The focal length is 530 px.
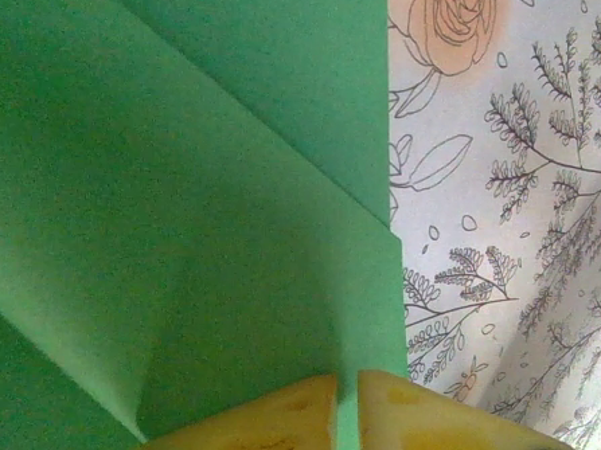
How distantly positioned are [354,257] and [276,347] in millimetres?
20

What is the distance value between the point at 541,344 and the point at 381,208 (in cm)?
10.8

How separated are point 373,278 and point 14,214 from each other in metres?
0.057

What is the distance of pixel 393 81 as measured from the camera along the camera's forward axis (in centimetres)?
9.1

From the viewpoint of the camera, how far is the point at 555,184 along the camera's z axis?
14.3 cm

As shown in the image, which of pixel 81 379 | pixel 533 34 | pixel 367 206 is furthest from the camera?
pixel 533 34

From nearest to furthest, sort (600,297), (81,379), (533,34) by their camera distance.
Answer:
(81,379) → (533,34) → (600,297)

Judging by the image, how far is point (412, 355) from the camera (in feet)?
0.392

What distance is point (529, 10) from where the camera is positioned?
111mm

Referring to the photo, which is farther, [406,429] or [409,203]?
[409,203]

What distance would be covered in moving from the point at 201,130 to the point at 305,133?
0.017m

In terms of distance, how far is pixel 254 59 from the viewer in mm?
69

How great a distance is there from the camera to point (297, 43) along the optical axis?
0.072 metres

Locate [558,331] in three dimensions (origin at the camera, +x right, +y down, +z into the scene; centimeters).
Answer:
(8.8, 3.6, 17.3)

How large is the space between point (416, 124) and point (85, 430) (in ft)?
0.240

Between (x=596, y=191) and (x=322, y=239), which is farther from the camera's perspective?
(x=596, y=191)

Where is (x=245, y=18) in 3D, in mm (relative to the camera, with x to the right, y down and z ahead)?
(-7, -26, 67)

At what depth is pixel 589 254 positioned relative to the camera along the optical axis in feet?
0.568

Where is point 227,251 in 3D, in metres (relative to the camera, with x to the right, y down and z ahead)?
(-0.010, 0.004, 0.072)

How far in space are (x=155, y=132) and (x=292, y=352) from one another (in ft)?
0.134

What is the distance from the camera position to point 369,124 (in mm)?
85

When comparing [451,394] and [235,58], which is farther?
[451,394]

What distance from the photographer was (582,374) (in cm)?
20.3
